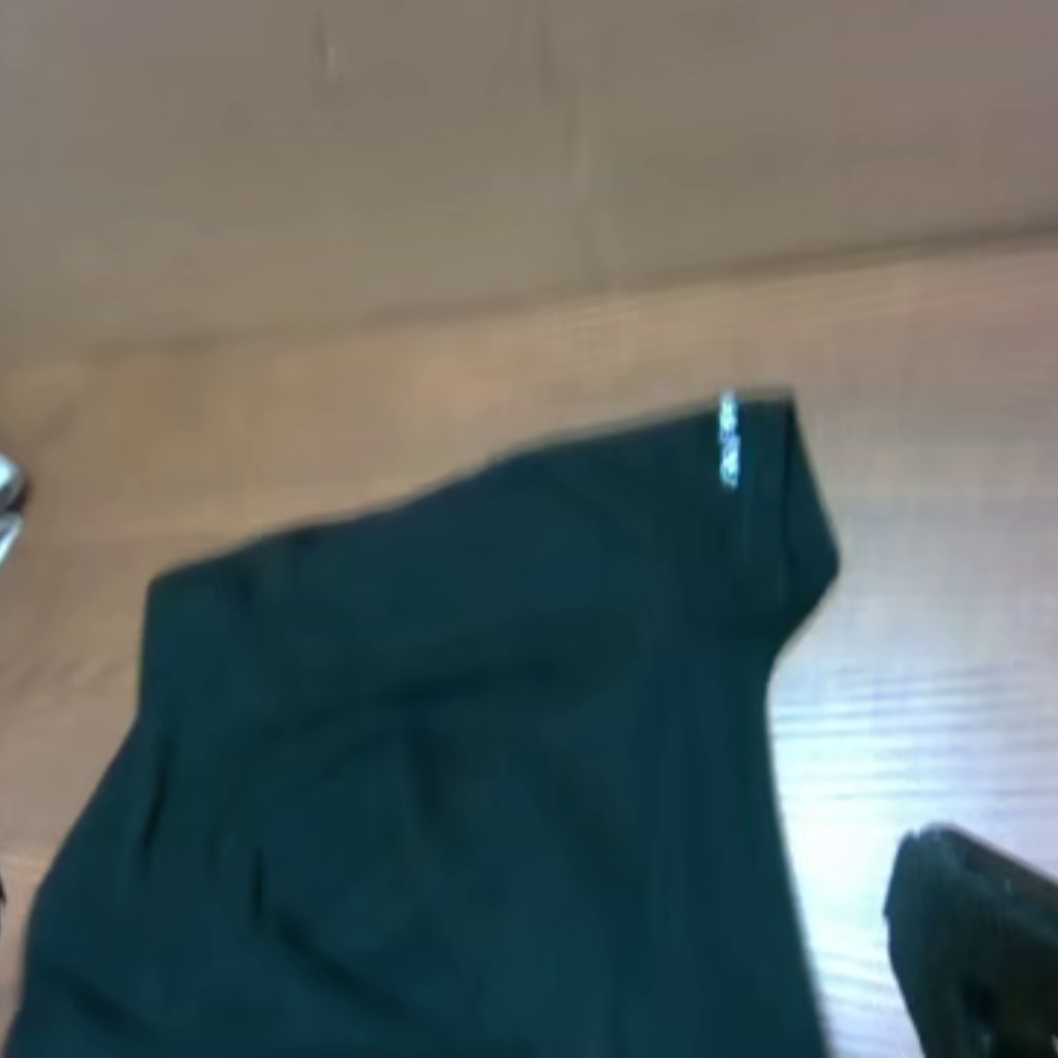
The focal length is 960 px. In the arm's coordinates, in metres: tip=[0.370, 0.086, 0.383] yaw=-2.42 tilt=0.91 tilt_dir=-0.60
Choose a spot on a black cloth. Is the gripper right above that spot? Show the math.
Black cloth: pixel (421, 850)
Going straight down, the gripper lands at: (698, 957)
Gap right in the picture ≈ -0.135 m
Gap up in the picture ≈ 0.051 m
Picture right, in the arm's axes = (cos(yaw), sin(yaw)) = (cos(-2.42), sin(-2.42)) = (-0.751, -0.661)
Picture up, in the arm's axes = (-sin(yaw), cos(yaw)) = (0.661, -0.751)
Move = gap right · picture right + gap up · picture up = -0.135 · (-0.751, -0.661) + 0.051 · (0.661, -0.751) = (0.135, 0.051) m
Goal = tip + move = (0.370, 0.086) + (0.135, 0.051) = (0.505, 0.137) m
Length of the move = √(0.135² + 0.051²) = 0.144 m
Lined up (within 0.02 m)? 0.144 ≥ 0.02, so no
